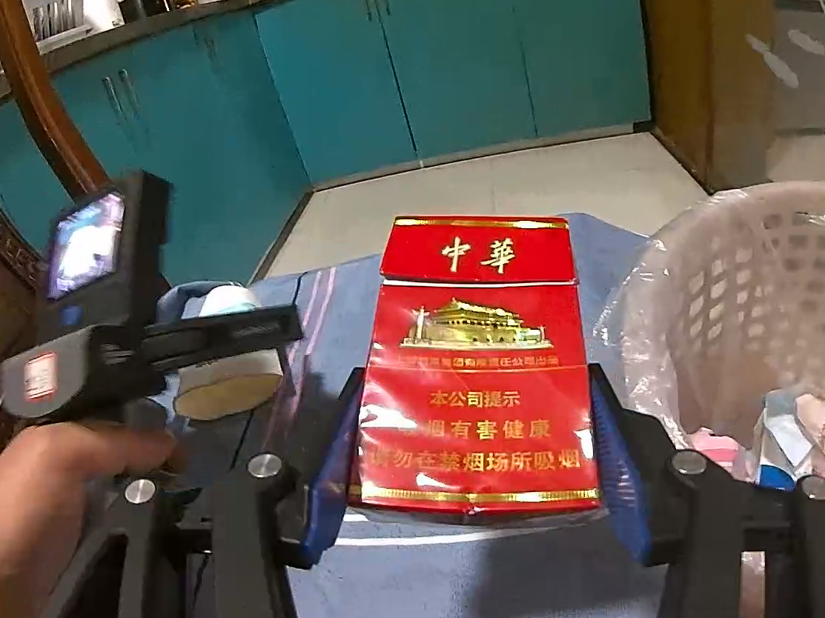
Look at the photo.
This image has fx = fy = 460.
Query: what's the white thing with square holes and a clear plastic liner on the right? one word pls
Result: Basket
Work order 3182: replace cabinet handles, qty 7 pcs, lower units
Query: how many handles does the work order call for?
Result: It calls for 7 pcs.
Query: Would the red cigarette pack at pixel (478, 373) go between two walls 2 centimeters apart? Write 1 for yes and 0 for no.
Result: 0
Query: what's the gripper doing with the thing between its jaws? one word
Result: Holding
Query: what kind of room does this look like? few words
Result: a home kitchen
